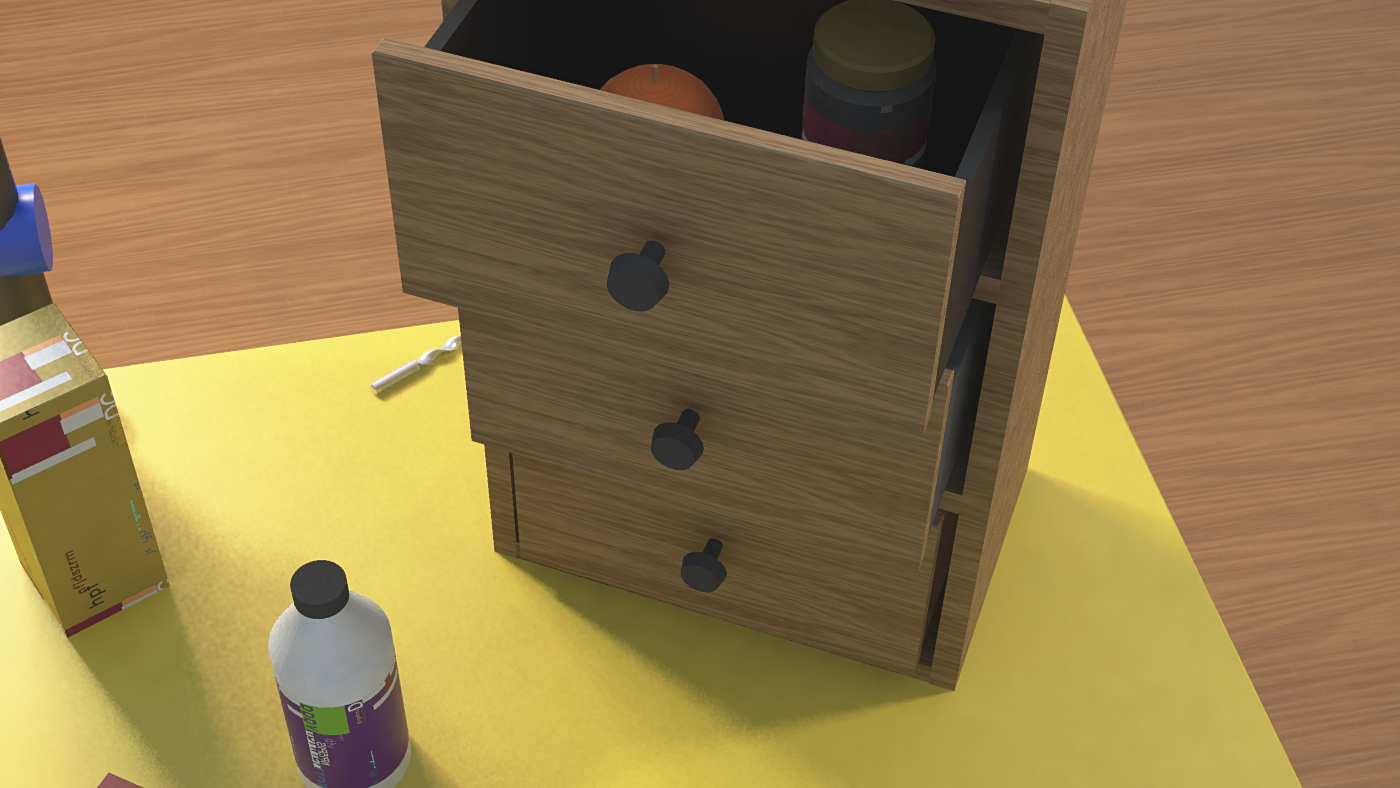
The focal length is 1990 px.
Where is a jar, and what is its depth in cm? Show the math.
Pixel: (871, 81)
Edge pixels: (806, 71), (933, 88)
Size in pixels = sqrt((933 - 806)^2 + (88 - 71)^2) = 128 px
Real size: about 6.1 cm
Distance from the camera = focal length * real size / size in pixels = 1990 * 6.1 / 128 = 94.8 cm
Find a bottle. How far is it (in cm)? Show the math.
Pixel: (339, 683)
Edge pixels: (277, 686), (397, 666)
Size in pixels = sqrt((397 - 277)^2 + (686 - 666)^2) = 122 px
Real size: about 6.6 cm
Distance from the camera = focal length * real size / size in pixels = 1990 * 6.6 / 122 = 107.7 cm
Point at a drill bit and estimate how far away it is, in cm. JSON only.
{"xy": [413, 366], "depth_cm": 139.7}
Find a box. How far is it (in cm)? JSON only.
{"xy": [70, 477], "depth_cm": 115.9}
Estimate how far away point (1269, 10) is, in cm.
282.9
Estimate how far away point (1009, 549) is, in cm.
130.5
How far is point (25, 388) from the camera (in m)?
1.119
